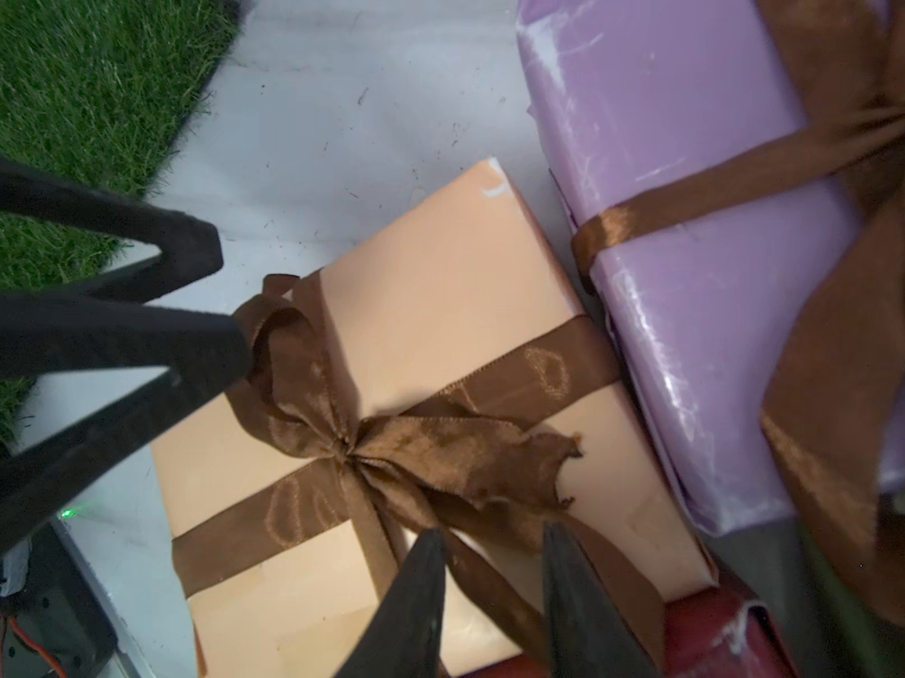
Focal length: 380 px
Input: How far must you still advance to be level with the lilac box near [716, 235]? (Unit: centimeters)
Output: Roughly 2.6 centimeters
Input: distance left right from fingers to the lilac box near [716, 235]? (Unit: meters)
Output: Right 0.052 meters
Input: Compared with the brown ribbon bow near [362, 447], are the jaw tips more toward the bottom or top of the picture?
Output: Bottom
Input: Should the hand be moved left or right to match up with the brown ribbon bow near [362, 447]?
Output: Left
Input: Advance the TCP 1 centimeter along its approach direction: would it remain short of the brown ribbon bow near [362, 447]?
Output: Yes
